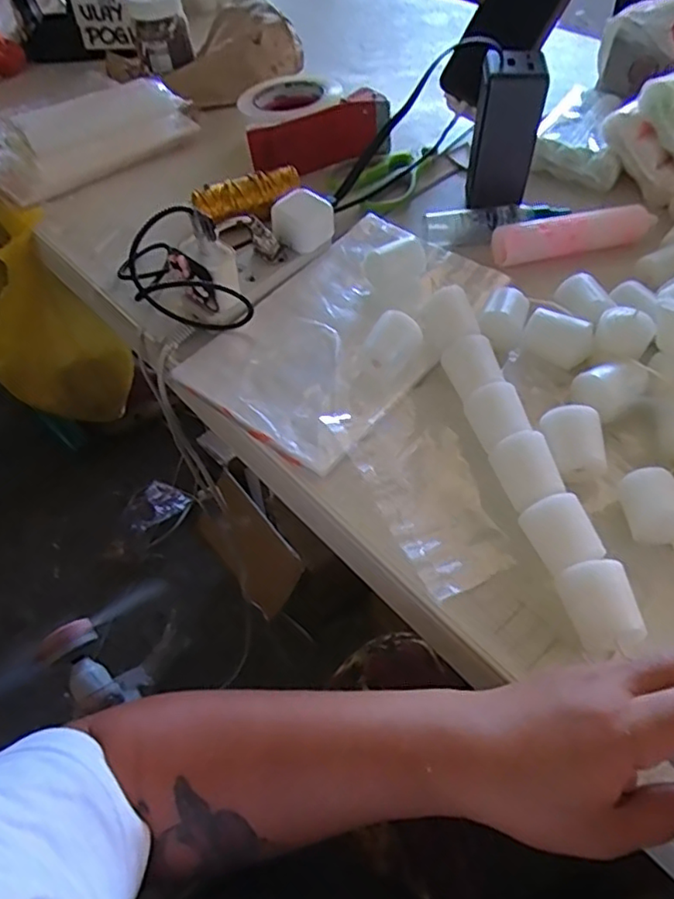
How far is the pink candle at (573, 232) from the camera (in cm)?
55.1
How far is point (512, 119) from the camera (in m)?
0.536
